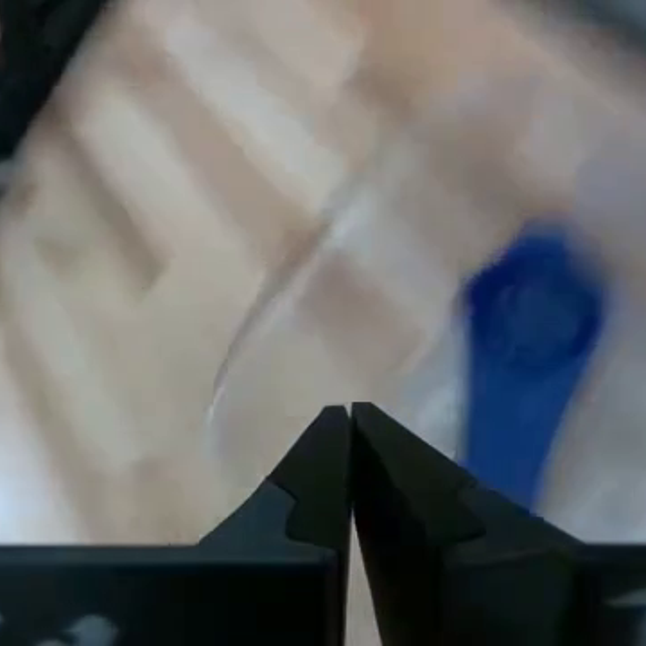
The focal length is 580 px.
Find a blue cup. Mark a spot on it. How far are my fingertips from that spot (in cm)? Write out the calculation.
Where the fingertips would meet: at (344, 430), depth ≈ 11.0 cm
Blue cup: at (528, 341), depth ≈ 26.0 cm
Forward = object depth - fingertip depth = 26.0 - 11.0 = 15.0 cm
Right of the fingertips ≈ 9.6 cm
Down from the fingertips ≈ -1.3 cm
Straight-line distance = sqrt(forward^2 + right^2 + down^2) = sqrt(15.0^2 + 9.6^2 + (-1.3)^2) = 17.9 cm
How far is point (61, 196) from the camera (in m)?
0.480
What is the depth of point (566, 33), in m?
0.274
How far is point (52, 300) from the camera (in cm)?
46.4
